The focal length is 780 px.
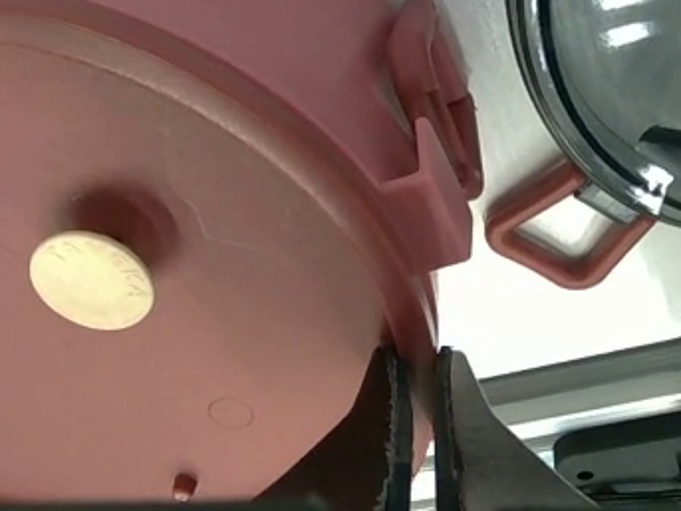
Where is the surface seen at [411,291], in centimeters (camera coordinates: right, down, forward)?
(1.2, 0.6, 13.3)

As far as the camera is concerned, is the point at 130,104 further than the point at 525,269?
No

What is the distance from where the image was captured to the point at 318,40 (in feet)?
0.453

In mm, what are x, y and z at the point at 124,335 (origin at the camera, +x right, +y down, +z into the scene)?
(-41, 15, 156)

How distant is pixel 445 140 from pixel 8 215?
79 millimetres

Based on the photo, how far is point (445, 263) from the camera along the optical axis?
13.7 centimetres

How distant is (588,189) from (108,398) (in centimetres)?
12.2

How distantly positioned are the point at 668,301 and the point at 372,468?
0.165 m

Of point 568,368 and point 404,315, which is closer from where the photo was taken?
point 404,315

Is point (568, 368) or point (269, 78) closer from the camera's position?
point (269, 78)

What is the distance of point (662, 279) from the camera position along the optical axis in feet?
0.719

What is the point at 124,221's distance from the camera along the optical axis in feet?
0.452

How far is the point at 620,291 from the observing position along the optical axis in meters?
0.224

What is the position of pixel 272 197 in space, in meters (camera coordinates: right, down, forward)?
(-0.011, -0.009, 0.128)

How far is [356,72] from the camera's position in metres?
0.142

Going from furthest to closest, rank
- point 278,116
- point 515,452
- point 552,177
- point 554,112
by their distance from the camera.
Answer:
point 552,177, point 554,112, point 278,116, point 515,452

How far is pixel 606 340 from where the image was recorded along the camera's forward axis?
239 mm

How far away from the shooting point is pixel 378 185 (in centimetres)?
12.7

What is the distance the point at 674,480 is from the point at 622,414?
37mm

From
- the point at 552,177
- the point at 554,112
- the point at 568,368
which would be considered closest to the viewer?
the point at 554,112

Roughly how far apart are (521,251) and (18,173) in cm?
12.8

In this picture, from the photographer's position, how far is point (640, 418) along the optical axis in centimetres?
26.6
